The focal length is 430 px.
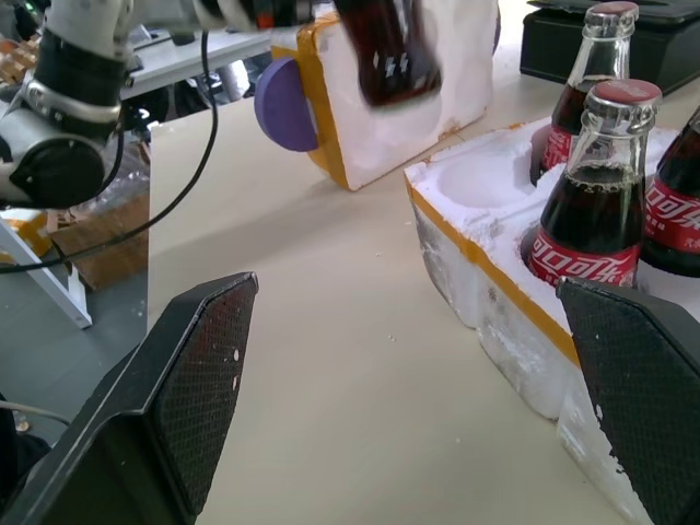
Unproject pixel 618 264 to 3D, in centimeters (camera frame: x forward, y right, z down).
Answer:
(20.4, 12.9, 0.2)

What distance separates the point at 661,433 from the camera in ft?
0.216

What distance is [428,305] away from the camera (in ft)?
1.141

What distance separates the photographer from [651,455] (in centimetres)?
6.8

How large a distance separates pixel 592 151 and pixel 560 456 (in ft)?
0.569

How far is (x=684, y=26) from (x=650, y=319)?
0.606 meters

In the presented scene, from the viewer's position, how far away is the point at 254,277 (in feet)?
0.341

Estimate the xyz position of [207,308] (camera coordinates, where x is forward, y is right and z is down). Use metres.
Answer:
(0.075, -0.024, 0.008)

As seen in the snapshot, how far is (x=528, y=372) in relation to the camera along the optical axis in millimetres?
241

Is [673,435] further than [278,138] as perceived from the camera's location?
No

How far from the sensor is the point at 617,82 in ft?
0.599

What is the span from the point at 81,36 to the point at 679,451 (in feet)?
1.255

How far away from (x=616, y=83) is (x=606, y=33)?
0.354 feet

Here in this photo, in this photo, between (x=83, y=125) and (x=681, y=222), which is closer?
(x=681, y=222)

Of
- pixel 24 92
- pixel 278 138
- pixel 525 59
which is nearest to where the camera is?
pixel 24 92

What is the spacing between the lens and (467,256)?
0.838ft

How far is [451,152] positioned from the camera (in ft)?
1.057

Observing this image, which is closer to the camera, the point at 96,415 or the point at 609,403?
the point at 96,415

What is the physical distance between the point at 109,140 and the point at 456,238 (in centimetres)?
28.8

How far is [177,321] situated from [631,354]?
0.255ft

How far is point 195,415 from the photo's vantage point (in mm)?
67

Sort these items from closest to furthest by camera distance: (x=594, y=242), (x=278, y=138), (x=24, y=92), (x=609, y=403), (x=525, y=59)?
(x=609, y=403), (x=594, y=242), (x=24, y=92), (x=278, y=138), (x=525, y=59)

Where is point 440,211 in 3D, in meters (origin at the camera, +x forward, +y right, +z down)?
(0.269, 0.058, -0.031)
